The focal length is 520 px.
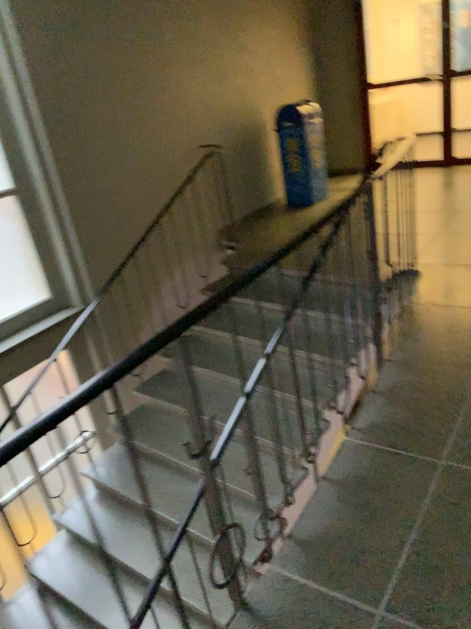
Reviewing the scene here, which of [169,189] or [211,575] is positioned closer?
[211,575]

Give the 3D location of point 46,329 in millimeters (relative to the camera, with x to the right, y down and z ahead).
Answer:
(-1433, 165, 3963)

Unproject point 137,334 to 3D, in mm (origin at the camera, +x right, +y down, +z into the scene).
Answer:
(-804, 220, 4305)

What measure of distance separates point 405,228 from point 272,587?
3.56 m

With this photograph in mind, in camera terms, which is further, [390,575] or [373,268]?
[373,268]

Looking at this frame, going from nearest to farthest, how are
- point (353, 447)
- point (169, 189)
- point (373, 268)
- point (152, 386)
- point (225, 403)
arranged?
1. point (353, 447)
2. point (373, 268)
3. point (225, 403)
4. point (152, 386)
5. point (169, 189)

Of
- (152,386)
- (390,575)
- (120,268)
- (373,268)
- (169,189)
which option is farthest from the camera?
(169,189)

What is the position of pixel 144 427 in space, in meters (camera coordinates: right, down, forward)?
(-0.68, 0.91, 3.97)

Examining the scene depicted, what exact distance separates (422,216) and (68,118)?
3079mm

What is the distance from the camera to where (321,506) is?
1.85 metres

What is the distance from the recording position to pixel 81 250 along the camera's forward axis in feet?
13.3

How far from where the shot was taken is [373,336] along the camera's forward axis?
2.65 meters

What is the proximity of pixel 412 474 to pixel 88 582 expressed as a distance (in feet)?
7.95

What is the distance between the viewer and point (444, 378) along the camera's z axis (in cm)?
243

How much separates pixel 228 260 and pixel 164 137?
1248 mm

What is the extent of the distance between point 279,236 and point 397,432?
2994mm

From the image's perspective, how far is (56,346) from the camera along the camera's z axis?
396 cm

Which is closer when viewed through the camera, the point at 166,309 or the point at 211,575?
the point at 211,575

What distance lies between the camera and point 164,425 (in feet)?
12.7

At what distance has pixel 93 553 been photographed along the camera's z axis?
3445mm

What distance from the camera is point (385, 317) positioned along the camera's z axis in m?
2.97

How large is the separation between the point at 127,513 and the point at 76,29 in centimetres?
346

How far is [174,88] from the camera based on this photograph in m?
4.72
